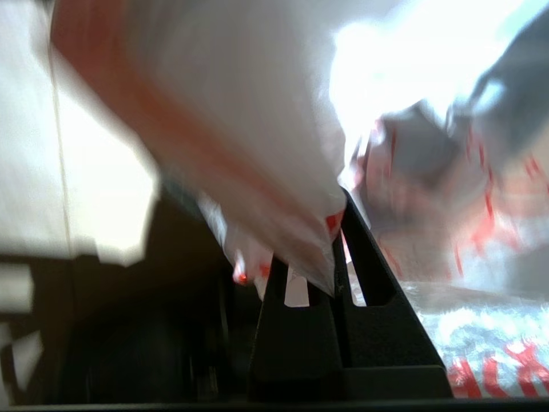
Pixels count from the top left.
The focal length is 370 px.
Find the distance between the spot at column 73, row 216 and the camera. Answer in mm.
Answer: about 510 millimeters
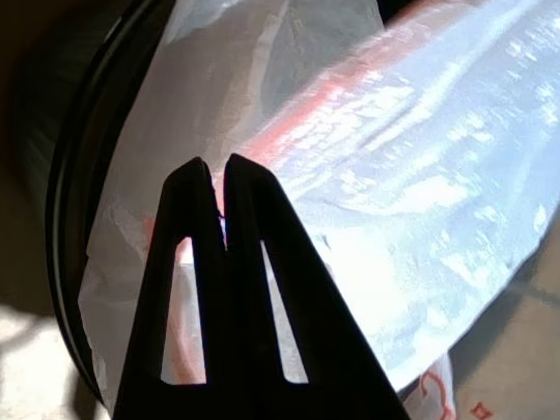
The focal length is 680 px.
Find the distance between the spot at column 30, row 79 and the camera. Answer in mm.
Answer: about 458 millimeters
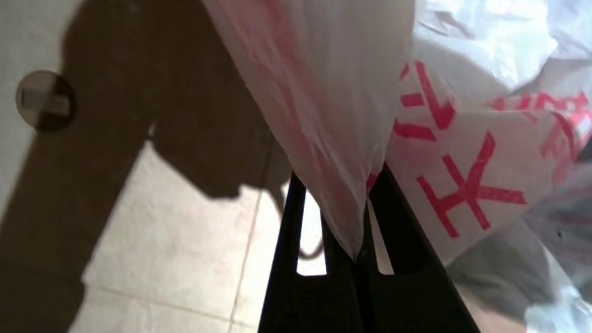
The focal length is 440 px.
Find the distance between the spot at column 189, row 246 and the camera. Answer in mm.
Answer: about 460 millimeters
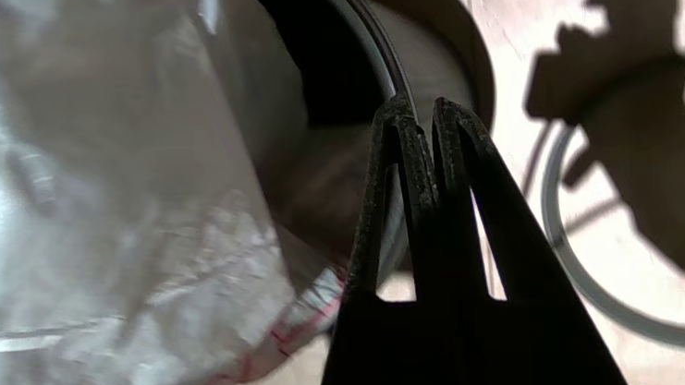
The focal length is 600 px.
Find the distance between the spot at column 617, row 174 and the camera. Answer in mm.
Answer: about 508 millimeters
